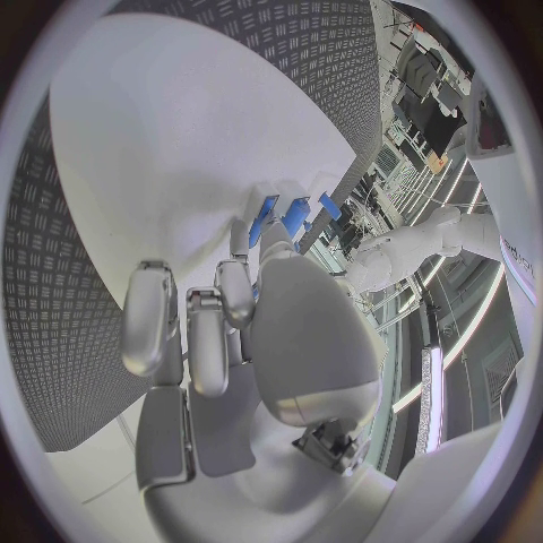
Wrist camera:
The depth of point 158,231 is 73 mm.
The distance from the camera to point 290,136 is 98 mm.
Measured from the camera, point 356,223 is 1508 mm away.
Seen from the camera, point 188,179 lies at a depth of 67 mm.
